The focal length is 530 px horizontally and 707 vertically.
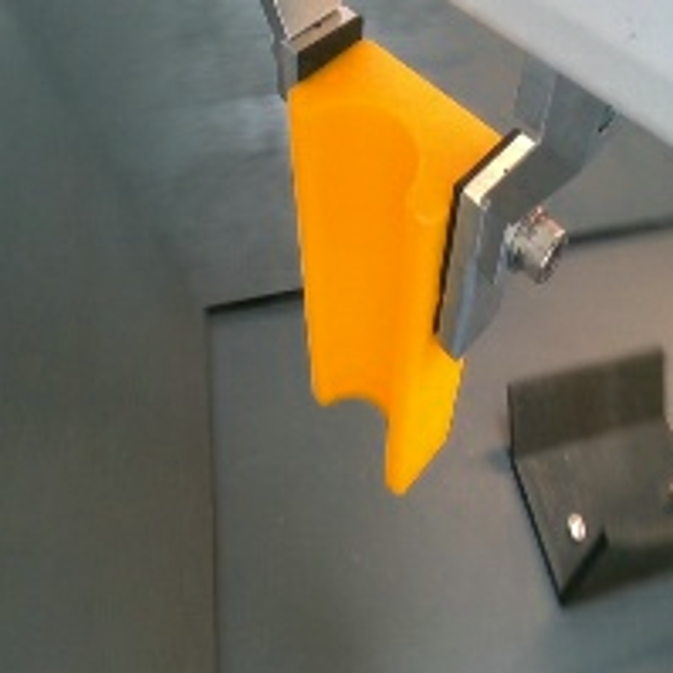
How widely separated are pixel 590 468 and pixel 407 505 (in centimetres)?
12.7

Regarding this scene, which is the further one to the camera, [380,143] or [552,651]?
[552,651]

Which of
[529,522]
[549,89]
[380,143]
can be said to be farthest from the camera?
[529,522]

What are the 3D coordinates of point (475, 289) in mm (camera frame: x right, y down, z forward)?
(30, -8, 114)

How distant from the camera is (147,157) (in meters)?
0.41

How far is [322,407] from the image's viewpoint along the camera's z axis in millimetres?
389

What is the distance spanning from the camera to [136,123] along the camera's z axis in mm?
411

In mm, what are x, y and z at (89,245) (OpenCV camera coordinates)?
(-164, -45, 358)

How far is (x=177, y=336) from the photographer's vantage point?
15.22 inches

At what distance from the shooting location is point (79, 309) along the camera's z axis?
0.33m

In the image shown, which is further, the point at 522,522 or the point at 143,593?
the point at 522,522

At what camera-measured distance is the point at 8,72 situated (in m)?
0.37

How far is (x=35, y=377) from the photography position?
0.940 feet

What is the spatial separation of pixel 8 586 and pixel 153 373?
0.453ft

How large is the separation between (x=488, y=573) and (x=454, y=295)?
0.25 meters

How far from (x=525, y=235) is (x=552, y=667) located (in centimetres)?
26.5

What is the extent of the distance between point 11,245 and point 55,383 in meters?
0.07

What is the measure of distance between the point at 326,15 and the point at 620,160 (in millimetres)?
420

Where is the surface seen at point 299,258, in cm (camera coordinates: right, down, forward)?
(-3.0, -4.7, 43.2)

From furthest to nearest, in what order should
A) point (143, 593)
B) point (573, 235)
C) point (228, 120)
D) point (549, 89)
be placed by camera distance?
point (573, 235) → point (228, 120) → point (143, 593) → point (549, 89)

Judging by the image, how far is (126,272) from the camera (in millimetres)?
373

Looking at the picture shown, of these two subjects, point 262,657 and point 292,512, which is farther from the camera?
point 292,512

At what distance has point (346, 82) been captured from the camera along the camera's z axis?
5.25 inches
